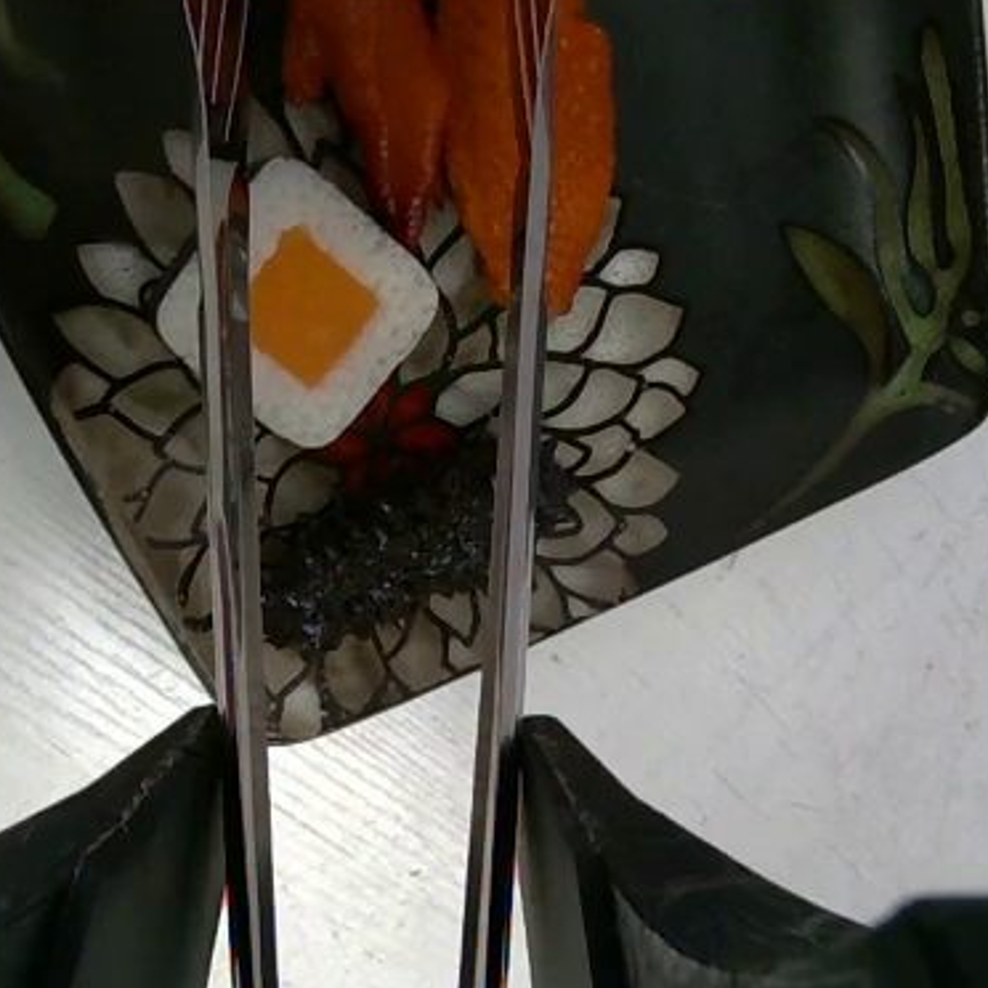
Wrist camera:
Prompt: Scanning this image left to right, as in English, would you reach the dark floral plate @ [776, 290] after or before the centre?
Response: after

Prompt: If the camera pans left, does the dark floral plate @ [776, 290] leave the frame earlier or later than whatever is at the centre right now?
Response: earlier

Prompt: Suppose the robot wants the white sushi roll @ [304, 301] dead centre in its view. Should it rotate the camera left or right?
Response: left

